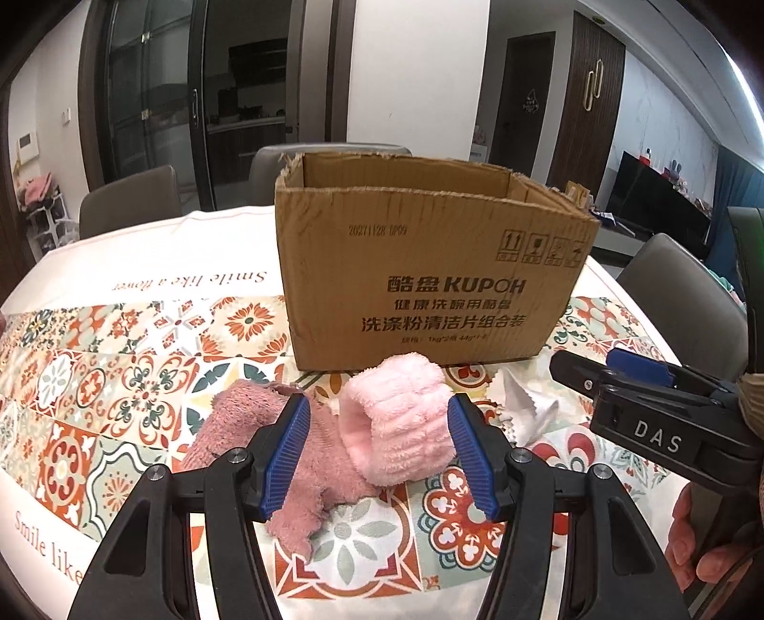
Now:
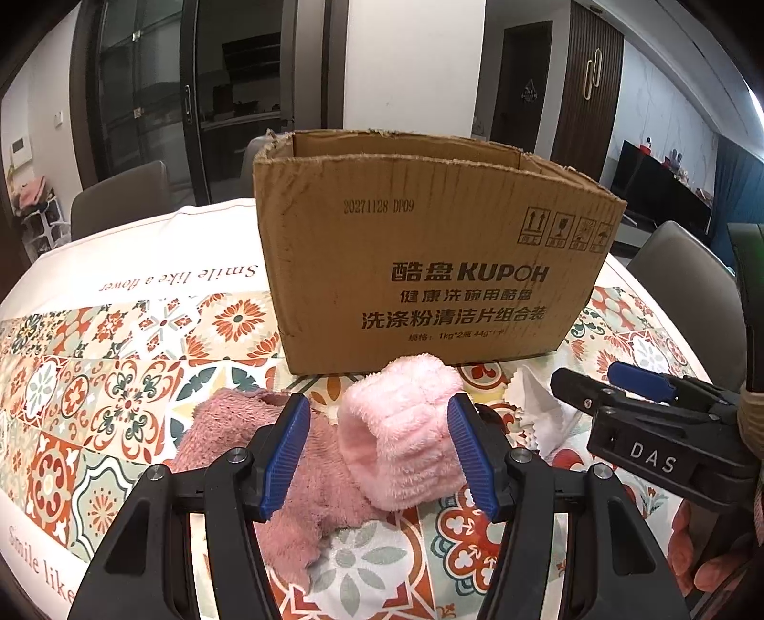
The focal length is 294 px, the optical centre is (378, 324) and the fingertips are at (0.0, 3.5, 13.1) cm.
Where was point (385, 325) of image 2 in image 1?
[381, 328]
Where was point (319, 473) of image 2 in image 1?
[322, 455]
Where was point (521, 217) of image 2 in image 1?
[499, 238]
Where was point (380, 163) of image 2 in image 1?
[379, 195]
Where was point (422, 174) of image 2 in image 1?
[414, 204]
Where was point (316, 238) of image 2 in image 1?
[326, 255]
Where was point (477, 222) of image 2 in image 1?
[460, 243]
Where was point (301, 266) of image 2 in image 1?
[312, 278]
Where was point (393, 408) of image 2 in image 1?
[386, 395]
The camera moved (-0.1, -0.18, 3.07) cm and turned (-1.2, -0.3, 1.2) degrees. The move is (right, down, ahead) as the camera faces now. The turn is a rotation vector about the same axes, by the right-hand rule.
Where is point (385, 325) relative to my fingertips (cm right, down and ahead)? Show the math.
Same point in image 1: (381, 328)
Lens distortion: small
With the camera's turn undone = (381, 328) rotated by (1.2, 0.3, -1.2) degrees = (383, 322)
Shift in y = 322 - 325 = -3 px, too small to triangulate
Estimated depth ≈ 18.1 cm
Right of the camera = (x - centre x) · depth / focal length = (385 - 378) · 18.1 / 294 = 0.4 cm
Down from the camera = (y - centre y) · depth / focal length = (325 - 324) · 18.1 / 294 = 0.1 cm
From the fingertips = (right, down, depth) - fingertips = (0.4, 0.1, 18.1) - (0.0, 3.5, 13.1) = (0.4, -3.4, 5.0) cm
Between the fingers? no
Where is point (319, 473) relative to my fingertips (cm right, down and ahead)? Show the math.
Same point in image 1: (322, 455)
Lens distortion: too large to triangulate
Estimated depth ≈ 15.2 cm
Right of the camera ≈ -3.4 cm
Down from the camera ≈ 8.6 cm
From the fingertips = (right, down, depth) - fingertips = (-3.4, 8.6, 15.2) - (0.0, 3.5, 13.1) = (-3.4, 5.1, 2.1) cm
Between the fingers? no
